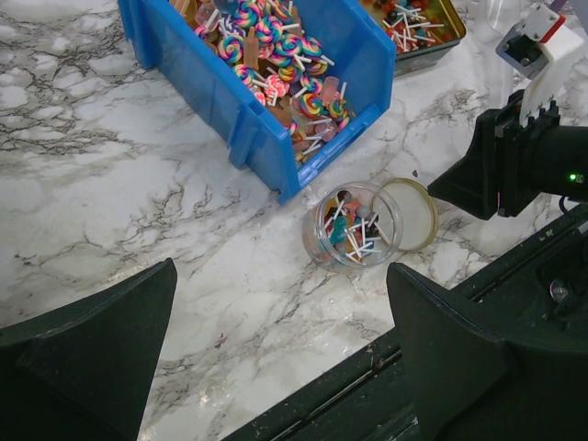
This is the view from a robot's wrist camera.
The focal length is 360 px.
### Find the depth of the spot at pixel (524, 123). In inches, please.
11.1 in

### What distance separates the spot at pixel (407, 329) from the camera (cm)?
12.3 cm

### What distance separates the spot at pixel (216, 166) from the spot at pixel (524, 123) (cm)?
27.4 cm

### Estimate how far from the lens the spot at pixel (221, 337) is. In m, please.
0.332 m

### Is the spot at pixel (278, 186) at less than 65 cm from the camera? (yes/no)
yes

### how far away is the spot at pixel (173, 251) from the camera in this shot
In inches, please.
13.2 in

